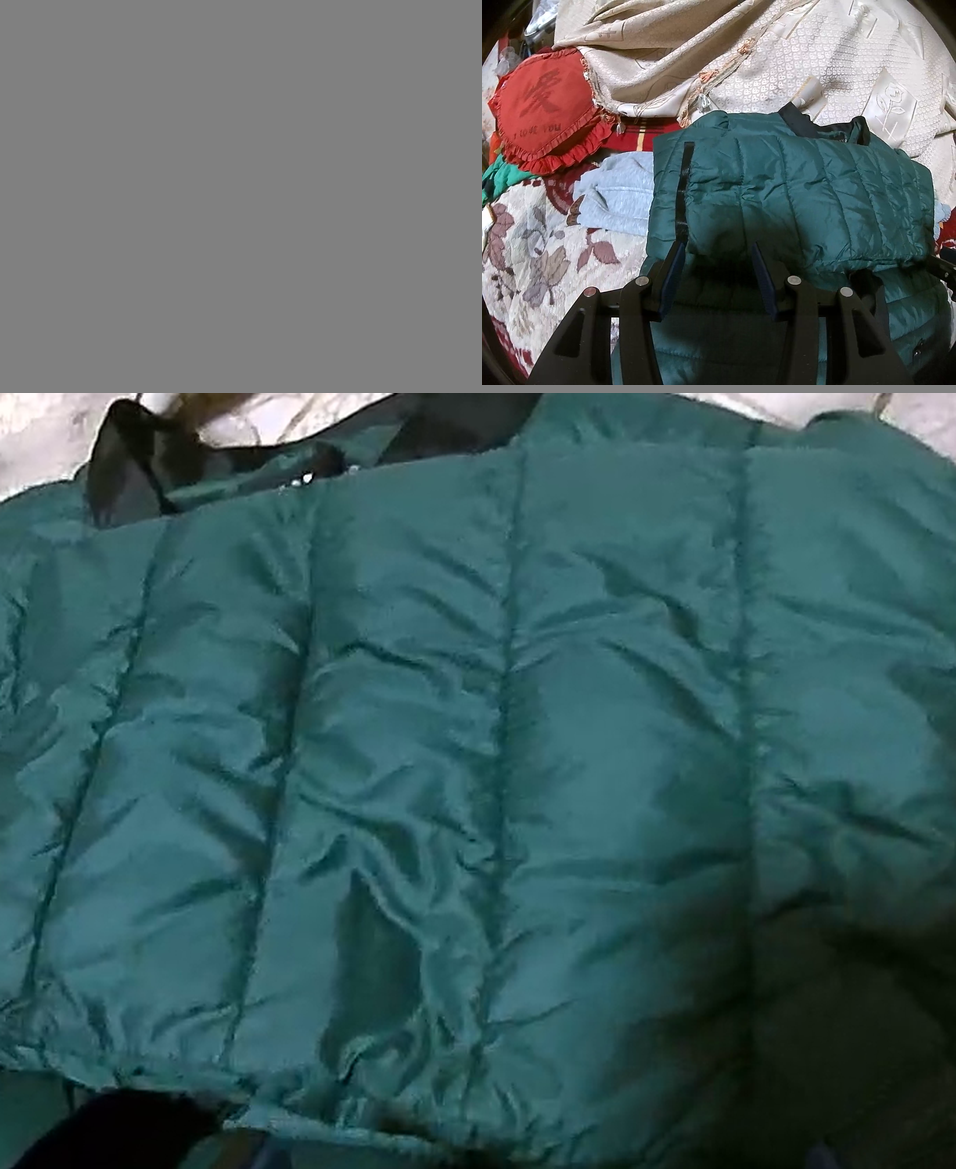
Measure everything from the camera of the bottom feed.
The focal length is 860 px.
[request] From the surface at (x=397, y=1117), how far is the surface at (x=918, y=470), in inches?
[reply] 7.2 in
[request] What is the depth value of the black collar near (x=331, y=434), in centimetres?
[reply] 28.0 cm
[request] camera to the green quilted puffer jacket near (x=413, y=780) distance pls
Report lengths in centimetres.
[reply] 16.9 cm
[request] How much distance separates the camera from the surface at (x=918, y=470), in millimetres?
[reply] 173 mm
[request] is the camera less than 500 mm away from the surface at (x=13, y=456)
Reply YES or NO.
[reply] YES
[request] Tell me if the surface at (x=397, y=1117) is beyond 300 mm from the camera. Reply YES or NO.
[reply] NO
